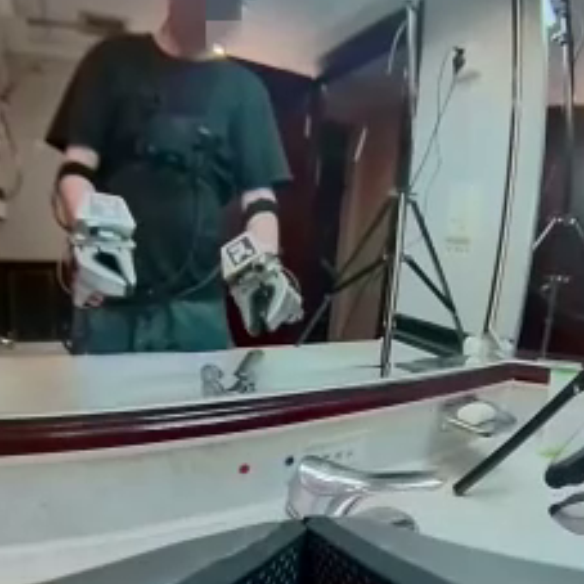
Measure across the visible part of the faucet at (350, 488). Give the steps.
Real size ≈ 11.0 cm
Edges: (289, 488), (428, 488)
Apparent size = 428 − 289 = 139 px
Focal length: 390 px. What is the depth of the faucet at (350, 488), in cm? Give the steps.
Depth = focal length × real size / apparent size = 390 × 11.0 / 139 = 30.9 cm
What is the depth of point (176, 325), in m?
0.905
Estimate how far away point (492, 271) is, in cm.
94.0
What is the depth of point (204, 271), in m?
0.908
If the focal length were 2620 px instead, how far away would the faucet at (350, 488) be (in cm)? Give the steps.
Depth = focal length × real size / apparent size = 2620 × 11.0 / 139 = 207.3 cm
